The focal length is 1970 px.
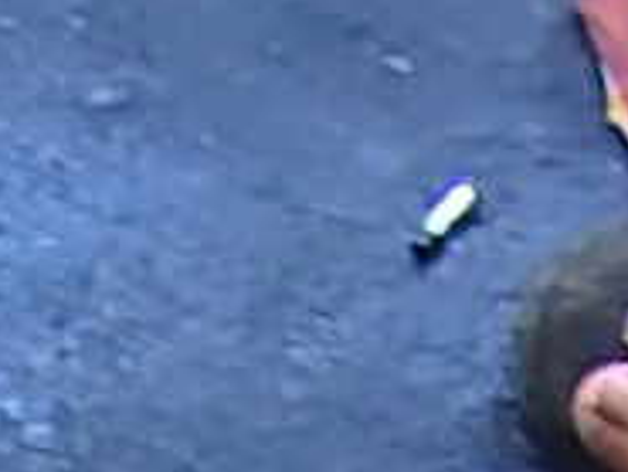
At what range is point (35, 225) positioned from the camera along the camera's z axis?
2.040 feet

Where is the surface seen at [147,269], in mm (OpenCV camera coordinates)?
(-52, 11, 621)

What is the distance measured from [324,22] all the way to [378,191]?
3.00 inches

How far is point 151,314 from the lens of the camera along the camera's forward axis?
613 mm

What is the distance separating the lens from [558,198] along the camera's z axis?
2.185ft

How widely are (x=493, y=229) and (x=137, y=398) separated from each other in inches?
5.41

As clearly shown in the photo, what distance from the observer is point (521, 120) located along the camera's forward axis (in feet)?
2.25

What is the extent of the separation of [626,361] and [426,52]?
15.8 centimetres

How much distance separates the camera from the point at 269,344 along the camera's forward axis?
0.61 metres

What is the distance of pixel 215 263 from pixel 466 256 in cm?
8.2

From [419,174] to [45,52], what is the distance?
0.434ft

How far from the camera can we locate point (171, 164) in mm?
645

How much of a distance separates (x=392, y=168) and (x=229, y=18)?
8.2cm

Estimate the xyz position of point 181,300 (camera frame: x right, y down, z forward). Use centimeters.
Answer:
(-4.1, 2.0, 61.8)

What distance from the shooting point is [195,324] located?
24.16 inches

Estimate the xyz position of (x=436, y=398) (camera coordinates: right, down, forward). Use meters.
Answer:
(0.037, 0.050, 0.610)

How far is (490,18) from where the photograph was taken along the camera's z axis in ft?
2.32

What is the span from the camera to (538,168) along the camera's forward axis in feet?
2.21
